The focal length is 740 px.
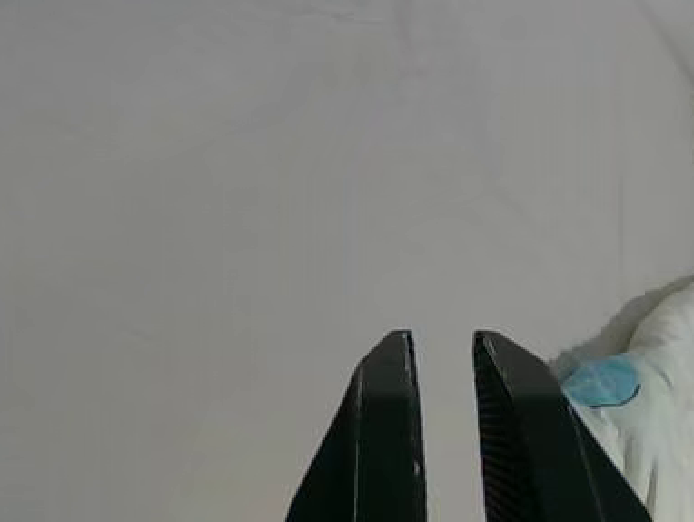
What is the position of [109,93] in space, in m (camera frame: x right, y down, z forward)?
(-0.113, -0.080, 0.355)

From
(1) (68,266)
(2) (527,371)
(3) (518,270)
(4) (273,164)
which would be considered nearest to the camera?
(2) (527,371)

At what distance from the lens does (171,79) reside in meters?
0.382

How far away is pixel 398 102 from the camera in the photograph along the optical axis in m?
0.506

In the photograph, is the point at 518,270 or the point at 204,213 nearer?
the point at 204,213

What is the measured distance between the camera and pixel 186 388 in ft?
1.078

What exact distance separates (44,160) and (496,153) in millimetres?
354

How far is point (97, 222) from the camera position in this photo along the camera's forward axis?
0.328 metres

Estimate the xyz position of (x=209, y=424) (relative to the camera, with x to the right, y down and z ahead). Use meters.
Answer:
(-0.061, 0.073, 0.330)

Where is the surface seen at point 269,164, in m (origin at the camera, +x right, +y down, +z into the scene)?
(-0.042, -0.054, 0.406)

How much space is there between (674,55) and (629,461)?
755mm

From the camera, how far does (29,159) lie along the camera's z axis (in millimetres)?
318

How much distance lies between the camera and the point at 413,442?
81mm

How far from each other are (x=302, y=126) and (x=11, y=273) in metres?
0.192

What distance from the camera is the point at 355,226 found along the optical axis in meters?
0.434

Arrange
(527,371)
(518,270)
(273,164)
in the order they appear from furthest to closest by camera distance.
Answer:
(518,270) > (273,164) > (527,371)

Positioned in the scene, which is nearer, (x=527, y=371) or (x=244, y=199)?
(x=527, y=371)

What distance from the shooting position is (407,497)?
0.075 metres

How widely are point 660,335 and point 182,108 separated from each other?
437mm

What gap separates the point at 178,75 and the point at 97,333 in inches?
5.86

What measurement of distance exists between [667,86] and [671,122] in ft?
0.215

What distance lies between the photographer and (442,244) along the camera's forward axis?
48.4 cm

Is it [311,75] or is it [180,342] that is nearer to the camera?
[180,342]
